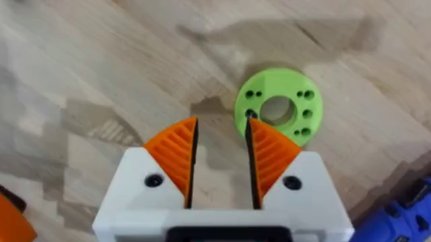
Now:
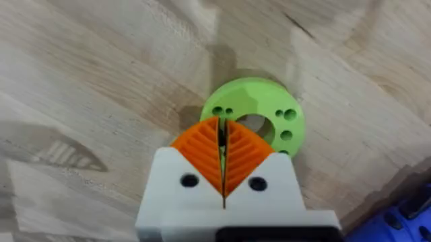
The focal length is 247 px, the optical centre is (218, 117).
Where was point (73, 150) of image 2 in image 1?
[121, 128]
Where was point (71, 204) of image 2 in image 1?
[110, 178]
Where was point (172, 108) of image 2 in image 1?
[204, 96]
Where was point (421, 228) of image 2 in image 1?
[417, 217]
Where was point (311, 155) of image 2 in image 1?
[318, 144]
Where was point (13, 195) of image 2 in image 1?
[66, 166]
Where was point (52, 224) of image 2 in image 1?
[91, 196]
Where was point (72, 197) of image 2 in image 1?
[112, 171]
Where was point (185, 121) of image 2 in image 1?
[213, 107]
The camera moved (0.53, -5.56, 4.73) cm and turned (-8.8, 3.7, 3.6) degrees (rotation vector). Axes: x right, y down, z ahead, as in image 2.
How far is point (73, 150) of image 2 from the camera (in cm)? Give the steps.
Same point in image 1: (121, 128)
Lens distortion: small
With the camera's turn undone = (121, 128) rotated by (8.8, -3.7, -3.6) degrees = (101, 97)
Disparity in y = 97 - 150 = -53 px
Pixels from centre = 97 - 117 = -20 px
Depth = (focal length * move down - pixels from centre * move ahead) / disparity = (247 * (-5.56) - (-20) * 4.73) / (-53) = (-1373.32 - (-94.6)) / (-53) = -1278.72 / (-53) = 24.1 cm
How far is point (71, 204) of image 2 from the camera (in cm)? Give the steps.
Same point in image 1: (110, 178)
Lens distortion: small
With the camera's turn undone = (110, 178) rotated by (8.8, -3.7, -3.6) degrees = (97, 147)
Disparity in y = 147 - 204 = -57 px
Pixels from centre = 147 - 117 = 30 px
Depth = (focal length * move down - pixels from centre * move ahead) / disparity = (247 * (-5.56) - 30 * 4.73) / (-57) = (-1373.32 - 141.9) / (-57) = -1515.22 / (-57) = 26.6 cm
